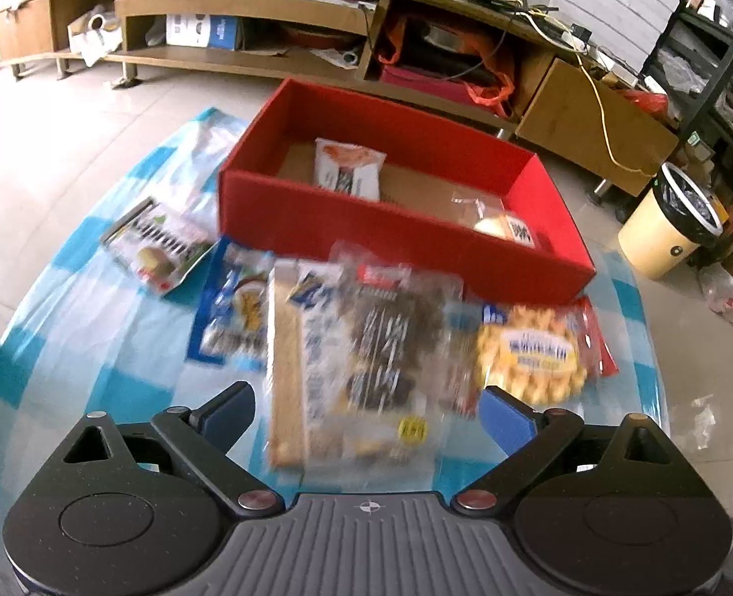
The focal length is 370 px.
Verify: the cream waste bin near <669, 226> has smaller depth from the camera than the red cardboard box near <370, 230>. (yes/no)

no

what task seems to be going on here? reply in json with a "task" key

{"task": "moving packaged snacks between the table and the red box"}

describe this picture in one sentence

a black gripper hovers over a blue and white checkered cloth with several packaged snacks on it and an open red box holding a couple more.

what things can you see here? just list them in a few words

red box, snack packets, checkered cloth, trash bin, wooden furniture, black gripper

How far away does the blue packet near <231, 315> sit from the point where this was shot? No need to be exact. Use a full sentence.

The z-distance from the camera to the blue packet near <231, 315> is 22 cm.

